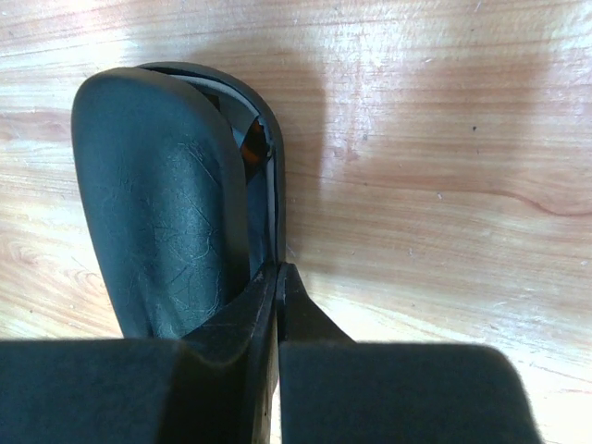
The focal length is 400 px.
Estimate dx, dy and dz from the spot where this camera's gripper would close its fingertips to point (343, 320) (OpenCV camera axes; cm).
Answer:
(2.5, 2.1, 1.0)

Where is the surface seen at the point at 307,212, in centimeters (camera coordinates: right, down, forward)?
(0.4, -0.3, 13.9)

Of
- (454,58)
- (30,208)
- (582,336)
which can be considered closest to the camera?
(454,58)

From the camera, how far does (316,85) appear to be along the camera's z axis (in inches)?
4.49

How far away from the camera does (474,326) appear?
133 mm

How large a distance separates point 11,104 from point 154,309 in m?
0.13

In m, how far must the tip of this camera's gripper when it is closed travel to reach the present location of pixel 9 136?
0.16

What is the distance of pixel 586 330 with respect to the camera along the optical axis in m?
0.12

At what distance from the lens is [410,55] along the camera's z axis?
9.9 centimetres

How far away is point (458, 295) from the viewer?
0.426ft

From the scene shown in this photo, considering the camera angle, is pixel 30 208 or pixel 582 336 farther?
pixel 30 208

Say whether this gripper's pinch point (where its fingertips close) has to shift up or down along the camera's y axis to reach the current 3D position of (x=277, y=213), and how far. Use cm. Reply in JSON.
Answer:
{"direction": "up", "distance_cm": 2.2}

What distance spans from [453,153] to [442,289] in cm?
4.8

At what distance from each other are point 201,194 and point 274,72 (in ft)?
0.14

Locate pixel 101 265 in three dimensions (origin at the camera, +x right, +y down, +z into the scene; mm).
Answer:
(-66, 15, 135)

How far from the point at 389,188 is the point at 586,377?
0.09 m

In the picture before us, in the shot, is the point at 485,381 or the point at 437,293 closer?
the point at 485,381

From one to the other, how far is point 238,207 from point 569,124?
8.3 centimetres

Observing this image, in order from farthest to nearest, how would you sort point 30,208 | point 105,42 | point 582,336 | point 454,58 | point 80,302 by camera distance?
1. point 80,302
2. point 30,208
3. point 105,42
4. point 582,336
5. point 454,58

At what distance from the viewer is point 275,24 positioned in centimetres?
11.0

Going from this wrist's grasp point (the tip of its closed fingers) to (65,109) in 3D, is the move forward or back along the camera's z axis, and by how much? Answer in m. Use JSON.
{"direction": "forward", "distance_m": 0.019}

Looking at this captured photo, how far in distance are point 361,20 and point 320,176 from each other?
47mm

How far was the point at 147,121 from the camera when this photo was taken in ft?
0.33

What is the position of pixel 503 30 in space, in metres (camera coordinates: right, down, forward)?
(0.047, -0.043, 0.088)

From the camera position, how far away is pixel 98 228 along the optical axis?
0.410 ft

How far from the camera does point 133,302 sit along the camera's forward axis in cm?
13.1

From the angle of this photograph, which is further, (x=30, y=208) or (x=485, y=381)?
(x=30, y=208)
